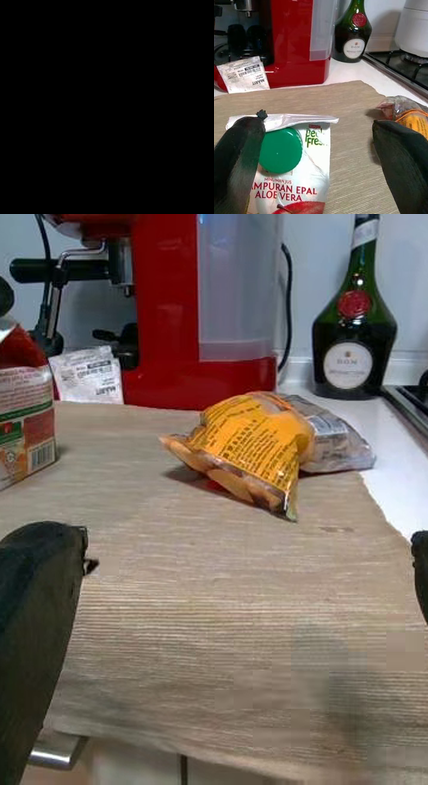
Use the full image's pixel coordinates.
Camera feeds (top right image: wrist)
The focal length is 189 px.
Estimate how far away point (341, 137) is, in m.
0.256
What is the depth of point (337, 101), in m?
0.337
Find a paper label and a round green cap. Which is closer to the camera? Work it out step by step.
Paper label: at (244, 74), depth ≈ 33.4 cm
Round green cap: at (280, 149), depth ≈ 11.4 cm
Compare the depths: 11.4 < 33.4
Answer: round green cap
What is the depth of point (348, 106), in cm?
32.4
